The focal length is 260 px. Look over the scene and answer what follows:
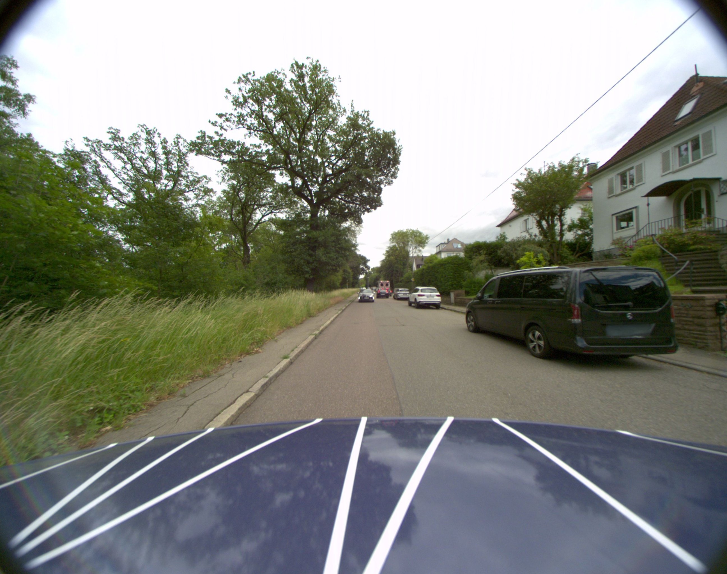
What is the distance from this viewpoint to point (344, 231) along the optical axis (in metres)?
25.4

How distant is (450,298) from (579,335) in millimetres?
17758

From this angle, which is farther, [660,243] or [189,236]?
[660,243]

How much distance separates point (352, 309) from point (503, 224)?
24.5m

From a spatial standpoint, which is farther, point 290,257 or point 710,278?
point 290,257

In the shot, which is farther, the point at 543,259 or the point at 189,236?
the point at 543,259

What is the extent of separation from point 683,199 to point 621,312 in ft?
55.4

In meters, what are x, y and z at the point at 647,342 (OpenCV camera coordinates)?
(4.73, 0.88, 4.27)

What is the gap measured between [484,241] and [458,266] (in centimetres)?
314

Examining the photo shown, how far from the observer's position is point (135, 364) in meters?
3.73

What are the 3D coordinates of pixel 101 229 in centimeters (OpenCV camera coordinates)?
(-838, -191, 813)

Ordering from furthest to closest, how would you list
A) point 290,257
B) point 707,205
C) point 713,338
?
1. point 290,257
2. point 707,205
3. point 713,338

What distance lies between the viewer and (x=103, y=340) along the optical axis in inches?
135

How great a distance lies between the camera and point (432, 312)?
16125mm

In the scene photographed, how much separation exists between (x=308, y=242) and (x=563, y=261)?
21657 millimetres

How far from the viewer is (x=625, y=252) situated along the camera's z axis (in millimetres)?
14969

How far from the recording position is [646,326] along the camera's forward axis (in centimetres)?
421

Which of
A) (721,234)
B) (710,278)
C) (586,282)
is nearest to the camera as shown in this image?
(586,282)

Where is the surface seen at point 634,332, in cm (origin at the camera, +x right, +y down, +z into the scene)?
(456, 73, 431)

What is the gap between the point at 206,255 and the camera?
12.5m

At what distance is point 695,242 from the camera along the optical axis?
38.5 feet

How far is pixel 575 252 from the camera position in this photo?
2163 centimetres

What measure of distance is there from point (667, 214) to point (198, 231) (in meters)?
25.1
